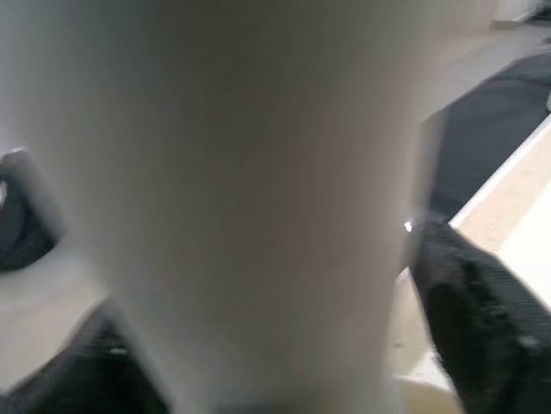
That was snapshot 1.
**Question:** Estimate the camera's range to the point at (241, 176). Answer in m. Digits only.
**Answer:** 0.04

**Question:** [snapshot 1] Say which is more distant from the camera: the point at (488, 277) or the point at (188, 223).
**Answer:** point at (488, 277)

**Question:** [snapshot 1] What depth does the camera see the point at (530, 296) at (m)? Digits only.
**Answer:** 0.06

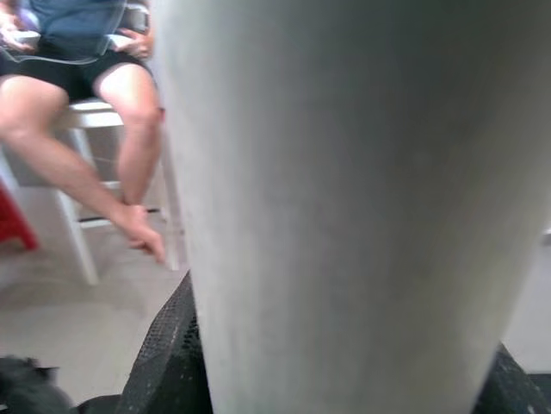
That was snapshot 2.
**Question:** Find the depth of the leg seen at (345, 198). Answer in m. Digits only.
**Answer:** 0.05

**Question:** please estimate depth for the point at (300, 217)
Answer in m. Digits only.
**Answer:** 0.05

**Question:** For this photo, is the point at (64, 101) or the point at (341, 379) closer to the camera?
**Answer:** point at (341, 379)

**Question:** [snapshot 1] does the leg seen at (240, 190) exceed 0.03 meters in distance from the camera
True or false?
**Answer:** true

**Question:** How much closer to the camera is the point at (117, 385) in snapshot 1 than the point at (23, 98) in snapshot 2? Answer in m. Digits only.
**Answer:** 0.80

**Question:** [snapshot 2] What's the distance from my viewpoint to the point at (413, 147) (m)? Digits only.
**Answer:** 0.04

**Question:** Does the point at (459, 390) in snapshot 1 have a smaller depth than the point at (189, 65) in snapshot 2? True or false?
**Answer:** false

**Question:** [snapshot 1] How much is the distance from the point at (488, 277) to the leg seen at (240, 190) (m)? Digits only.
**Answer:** 0.05

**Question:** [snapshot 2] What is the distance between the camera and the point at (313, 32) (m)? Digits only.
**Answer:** 0.04

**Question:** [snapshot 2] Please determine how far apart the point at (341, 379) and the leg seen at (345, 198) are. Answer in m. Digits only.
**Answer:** 0.03

